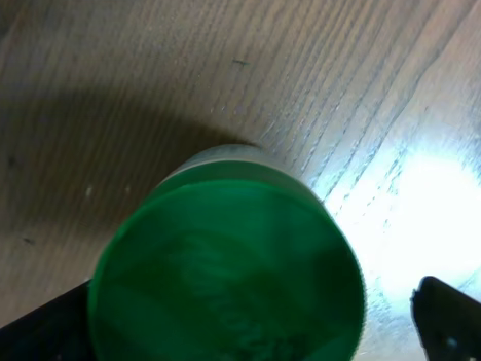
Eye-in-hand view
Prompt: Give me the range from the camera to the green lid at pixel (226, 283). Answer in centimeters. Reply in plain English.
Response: Seen from the camera, the green lid at pixel (226, 283) lies at a depth of 7.8 centimetres.

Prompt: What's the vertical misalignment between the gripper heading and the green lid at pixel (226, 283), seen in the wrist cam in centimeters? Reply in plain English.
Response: In the end effector frame, the vertical misalignment between the approach axis and the green lid at pixel (226, 283) is 1.5 centimetres up.

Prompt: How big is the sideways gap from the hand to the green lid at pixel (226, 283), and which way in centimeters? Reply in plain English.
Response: Seen from the wrist camera, the green lid at pixel (226, 283) is offset from the fingertips by 0.7 centimetres left.

